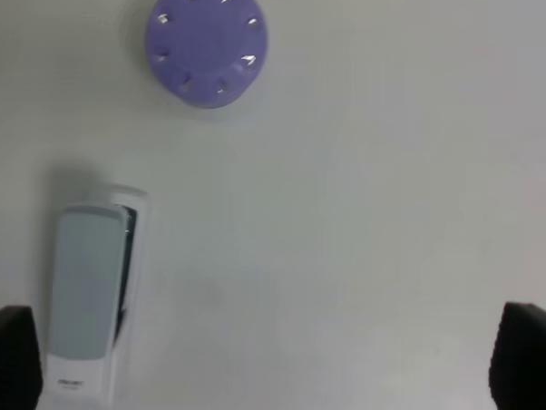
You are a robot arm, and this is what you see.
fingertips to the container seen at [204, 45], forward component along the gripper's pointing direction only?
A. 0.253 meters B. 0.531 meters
A
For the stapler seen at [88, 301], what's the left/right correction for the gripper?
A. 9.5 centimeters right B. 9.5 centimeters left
B
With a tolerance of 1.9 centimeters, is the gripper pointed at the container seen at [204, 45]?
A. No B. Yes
A
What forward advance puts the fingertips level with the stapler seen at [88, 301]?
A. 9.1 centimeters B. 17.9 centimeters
B
